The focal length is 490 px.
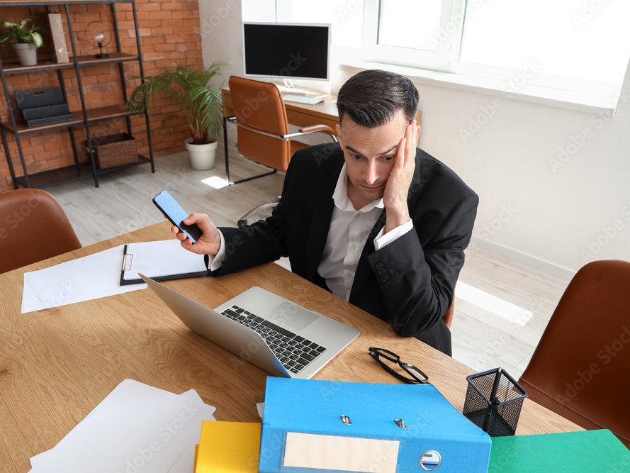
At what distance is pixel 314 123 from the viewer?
11.6ft

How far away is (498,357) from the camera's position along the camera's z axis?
2.28 meters

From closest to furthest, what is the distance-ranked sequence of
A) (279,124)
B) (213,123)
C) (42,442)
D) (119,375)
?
(42,442) < (119,375) < (279,124) < (213,123)

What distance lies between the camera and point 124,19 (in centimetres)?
416

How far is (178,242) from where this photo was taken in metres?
1.49

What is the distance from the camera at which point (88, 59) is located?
3.84 metres

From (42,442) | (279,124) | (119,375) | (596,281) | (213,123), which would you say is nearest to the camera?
(42,442)

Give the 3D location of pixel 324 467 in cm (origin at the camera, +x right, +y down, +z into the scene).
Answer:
(1, 34, 72)

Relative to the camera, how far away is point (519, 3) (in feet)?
9.55

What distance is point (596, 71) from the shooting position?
2.72m

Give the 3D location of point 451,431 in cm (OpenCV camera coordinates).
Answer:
(20, 29, 73)

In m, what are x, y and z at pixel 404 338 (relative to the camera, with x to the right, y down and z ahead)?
(0.21, 0.24, 1.14)

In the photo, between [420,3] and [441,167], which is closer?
[441,167]

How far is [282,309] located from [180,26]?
4.13 meters

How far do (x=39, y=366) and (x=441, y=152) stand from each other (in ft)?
9.17

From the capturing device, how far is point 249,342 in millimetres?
929

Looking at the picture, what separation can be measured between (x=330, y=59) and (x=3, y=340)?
335 cm

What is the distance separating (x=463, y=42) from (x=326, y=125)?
3.46 ft

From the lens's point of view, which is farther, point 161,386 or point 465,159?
point 465,159

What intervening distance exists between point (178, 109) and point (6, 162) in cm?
160

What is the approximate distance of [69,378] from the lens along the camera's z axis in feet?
3.30

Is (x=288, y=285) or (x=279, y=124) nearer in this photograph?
(x=288, y=285)

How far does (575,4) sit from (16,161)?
162 inches
